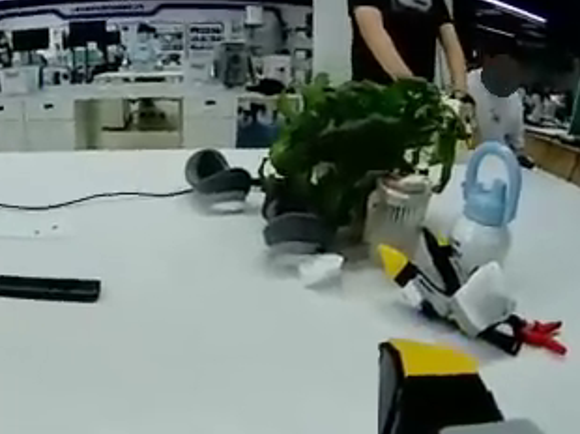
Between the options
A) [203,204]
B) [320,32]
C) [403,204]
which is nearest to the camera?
[403,204]

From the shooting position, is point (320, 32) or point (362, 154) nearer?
point (362, 154)

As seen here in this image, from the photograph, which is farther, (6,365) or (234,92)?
(234,92)

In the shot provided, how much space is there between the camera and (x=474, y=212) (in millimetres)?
550

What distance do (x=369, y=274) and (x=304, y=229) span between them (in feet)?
0.414

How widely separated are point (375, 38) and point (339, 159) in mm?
910

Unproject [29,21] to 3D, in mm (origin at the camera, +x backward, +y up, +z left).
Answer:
(-3975, 2666, 3389)

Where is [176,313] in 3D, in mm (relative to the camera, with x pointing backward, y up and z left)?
(-452, -118, 130)

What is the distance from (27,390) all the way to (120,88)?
8.701 feet

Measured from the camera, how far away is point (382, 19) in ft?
4.249

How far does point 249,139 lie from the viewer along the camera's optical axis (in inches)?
106.55

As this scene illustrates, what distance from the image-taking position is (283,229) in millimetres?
572

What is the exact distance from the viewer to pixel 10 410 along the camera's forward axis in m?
0.260

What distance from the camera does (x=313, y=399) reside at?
360 millimetres

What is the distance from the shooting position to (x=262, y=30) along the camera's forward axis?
15.099 feet

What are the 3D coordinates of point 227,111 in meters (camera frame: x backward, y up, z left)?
(-2.601, 0.720, 0.414)

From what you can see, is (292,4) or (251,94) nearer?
(251,94)

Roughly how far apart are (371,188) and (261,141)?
7.260 feet

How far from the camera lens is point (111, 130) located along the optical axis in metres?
3.232

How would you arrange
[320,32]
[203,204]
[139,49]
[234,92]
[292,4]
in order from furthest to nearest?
[292,4]
[139,49]
[320,32]
[234,92]
[203,204]

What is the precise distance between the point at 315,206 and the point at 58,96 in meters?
2.395

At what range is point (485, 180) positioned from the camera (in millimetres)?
556

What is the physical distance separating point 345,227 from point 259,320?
225 millimetres
